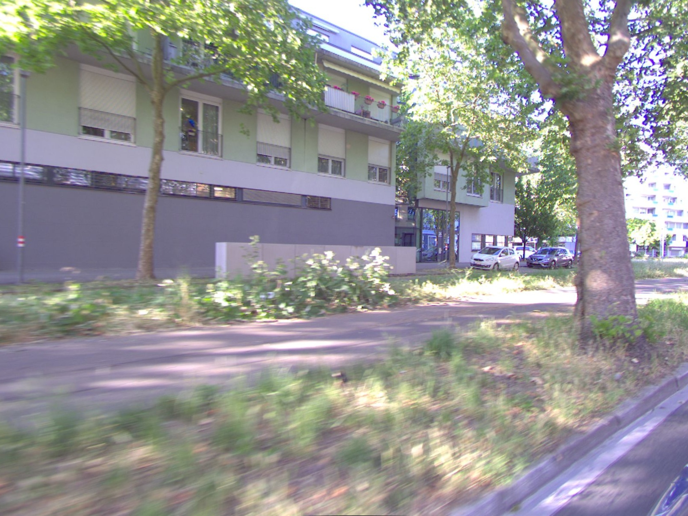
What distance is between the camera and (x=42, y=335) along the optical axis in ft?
17.3

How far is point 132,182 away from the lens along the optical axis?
20.2 m

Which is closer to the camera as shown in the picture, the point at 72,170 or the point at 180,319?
the point at 180,319

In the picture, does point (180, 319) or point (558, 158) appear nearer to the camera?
point (180, 319)

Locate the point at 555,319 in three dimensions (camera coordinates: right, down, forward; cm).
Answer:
(321, 90, 638)

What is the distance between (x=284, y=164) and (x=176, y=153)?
5587mm

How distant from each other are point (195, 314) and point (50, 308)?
1.79 metres

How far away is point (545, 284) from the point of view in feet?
44.0

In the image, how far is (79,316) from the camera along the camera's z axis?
584cm

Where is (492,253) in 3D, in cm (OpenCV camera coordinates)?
(897, -30, 2539)

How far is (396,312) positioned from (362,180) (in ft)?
62.6

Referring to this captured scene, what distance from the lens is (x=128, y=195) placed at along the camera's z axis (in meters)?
18.0

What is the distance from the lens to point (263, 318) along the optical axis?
6800 mm

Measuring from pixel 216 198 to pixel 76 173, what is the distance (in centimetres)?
585

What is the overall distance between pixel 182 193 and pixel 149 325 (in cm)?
1460

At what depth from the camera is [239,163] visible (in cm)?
2103

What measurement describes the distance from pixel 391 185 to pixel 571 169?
1419 centimetres

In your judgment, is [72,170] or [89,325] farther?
[72,170]

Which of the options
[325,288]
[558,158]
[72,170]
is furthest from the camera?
[558,158]

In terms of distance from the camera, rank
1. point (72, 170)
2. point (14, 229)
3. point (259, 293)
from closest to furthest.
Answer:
point (259, 293), point (14, 229), point (72, 170)

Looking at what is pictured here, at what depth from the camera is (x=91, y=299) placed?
21.9 ft

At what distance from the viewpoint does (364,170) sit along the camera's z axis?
26.1 metres

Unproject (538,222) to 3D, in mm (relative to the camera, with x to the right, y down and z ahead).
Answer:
(18796, -3334, 40608)
